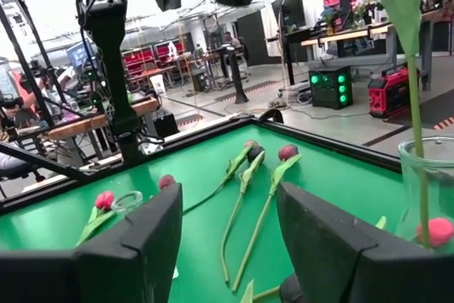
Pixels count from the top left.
Assuming grippers parked at each side edge of the image and the closer one picks things up, will the left gripper pick up the leaf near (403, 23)?
no
To bring the leaf and the gripper together by moving only the leaf, which way should it go in the camera view: left or right?
left
